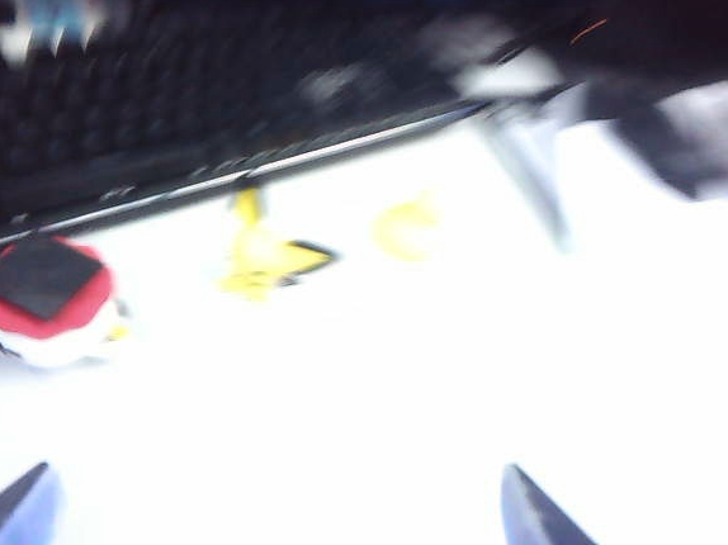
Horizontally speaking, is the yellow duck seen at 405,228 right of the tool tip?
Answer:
Yes.
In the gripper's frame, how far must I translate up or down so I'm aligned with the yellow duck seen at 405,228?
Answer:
10.0 cm down.
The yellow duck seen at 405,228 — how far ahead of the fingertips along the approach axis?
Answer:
27.9 cm.
